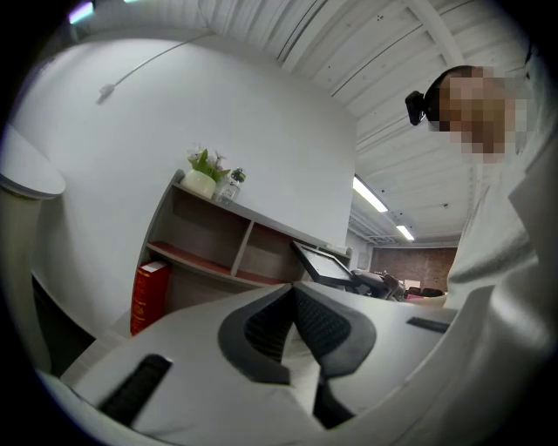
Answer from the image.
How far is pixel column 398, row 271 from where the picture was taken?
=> 150.1 inches.
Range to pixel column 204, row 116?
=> 20.6 inches.
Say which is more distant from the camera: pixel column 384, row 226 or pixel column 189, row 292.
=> Pixel column 384, row 226.
